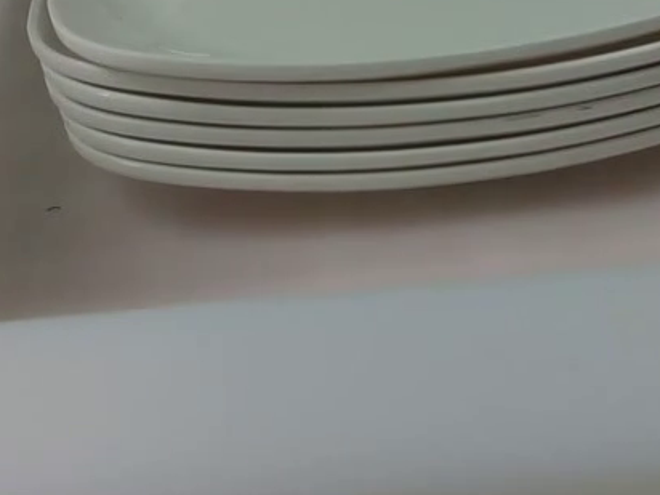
The spot at (92, 241) lies at roughly 41.5 cm from the camera.
From the camera's viewpoint, the farther of the spot at (114, 165) and the spot at (370, 324) is the spot at (114, 165).
Measured from the camera, the spot at (303, 236) is 40.3 cm away.
Along the camera's viewing axis, the spot at (370, 332) is 15.2 cm out.
The picture puts the spot at (508, 183) at a depth of 41.2 cm.
